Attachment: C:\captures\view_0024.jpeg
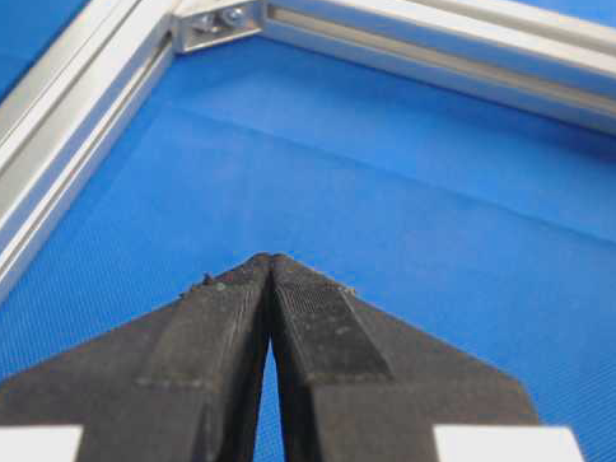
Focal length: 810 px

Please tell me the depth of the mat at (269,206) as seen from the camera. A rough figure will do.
0.29 m.
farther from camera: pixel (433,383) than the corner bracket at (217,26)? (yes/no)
No.
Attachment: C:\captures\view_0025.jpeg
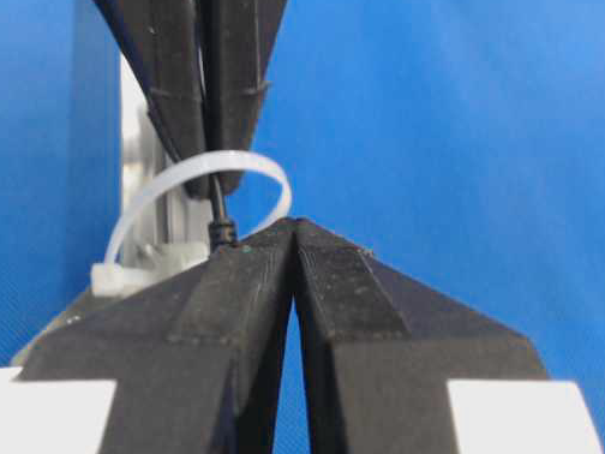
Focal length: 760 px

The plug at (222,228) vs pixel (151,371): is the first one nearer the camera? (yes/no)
No.
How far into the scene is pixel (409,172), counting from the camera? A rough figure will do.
0.27 m.
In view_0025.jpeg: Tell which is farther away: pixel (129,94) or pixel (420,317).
Pixel (129,94).
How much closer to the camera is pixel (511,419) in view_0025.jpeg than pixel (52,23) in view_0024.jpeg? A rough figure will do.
0.28 m.
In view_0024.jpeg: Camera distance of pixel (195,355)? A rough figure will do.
0.09 m.
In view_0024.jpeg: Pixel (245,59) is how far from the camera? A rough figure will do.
0.34 m.
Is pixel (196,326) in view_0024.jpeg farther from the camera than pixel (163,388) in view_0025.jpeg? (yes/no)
Yes.
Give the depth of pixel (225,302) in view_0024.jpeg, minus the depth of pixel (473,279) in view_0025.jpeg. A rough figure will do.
-0.14 m.
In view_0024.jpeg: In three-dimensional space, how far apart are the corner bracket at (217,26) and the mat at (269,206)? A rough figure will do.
0.09 m.
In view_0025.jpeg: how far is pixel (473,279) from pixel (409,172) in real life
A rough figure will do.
0.05 m.
